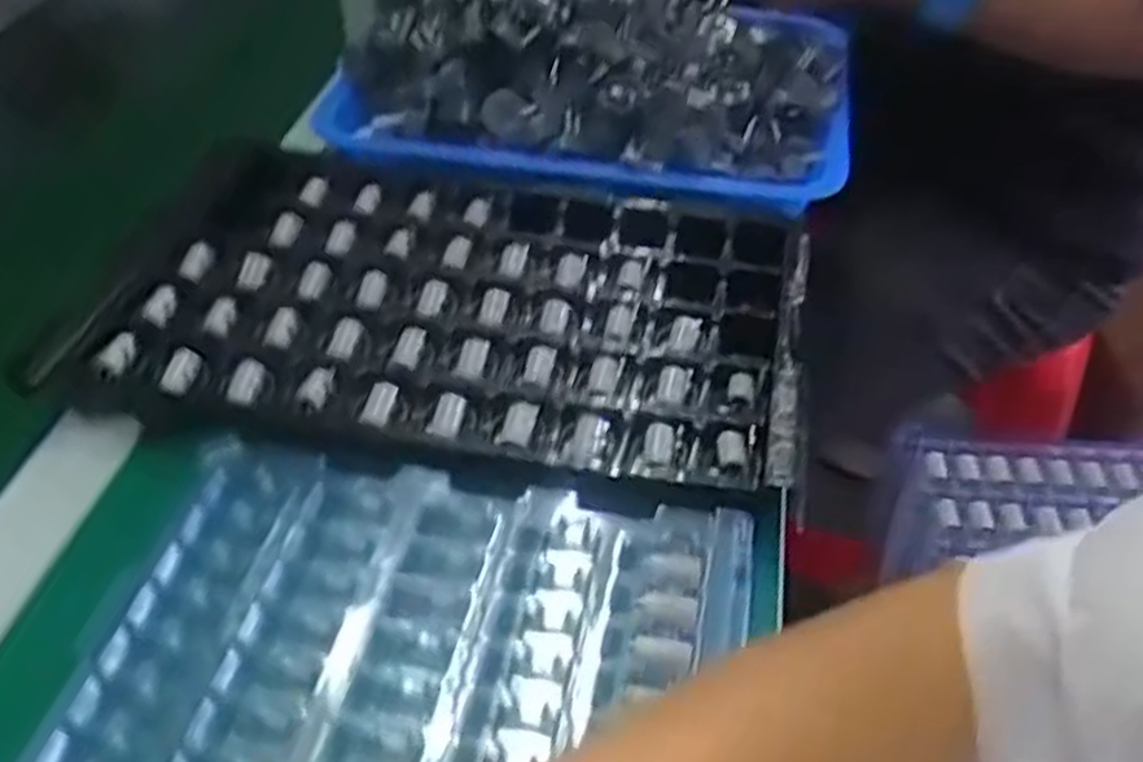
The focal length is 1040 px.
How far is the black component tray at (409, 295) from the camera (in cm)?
52.1
